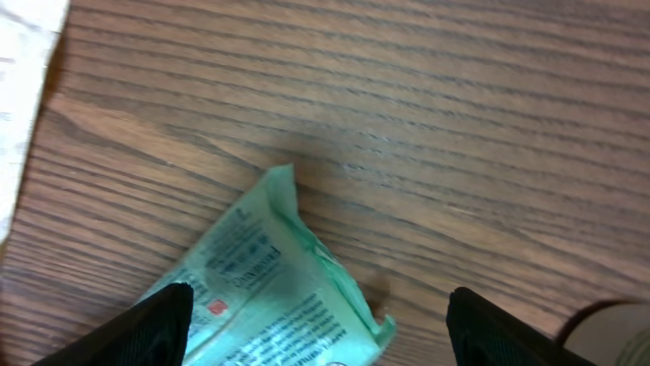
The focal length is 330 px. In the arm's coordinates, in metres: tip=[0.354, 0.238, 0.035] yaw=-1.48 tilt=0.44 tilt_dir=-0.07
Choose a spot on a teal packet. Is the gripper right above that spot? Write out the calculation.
Teal packet: pixel (282, 333)
Going straight down, the gripper lands at: (315, 266)
Offset right in the picture ≈ -0.013 m
Offset up in the picture ≈ -0.021 m
Picture right, in the arm's axes = (cos(yaw), sin(yaw)) = (cos(-1.48), sin(-1.48)) = (0.091, -0.996)
Picture up, in the arm's axes = (-sin(yaw), cos(yaw)) = (0.996, 0.091)
Move = offset right * picture right + offset up * picture up = -0.013 * (0.091, -0.996) + (-0.021) * (0.996, 0.091) = (-0.022, 0.011) m
Target = tip + move = (0.354, 0.238) + (-0.022, 0.011) = (0.332, 0.249) m
Distance to move = sqrt((-0.022)^2 + 0.011^2) = 0.025 m
Lined up (within 0.02 m)? 0.025 >= 0.02, so no
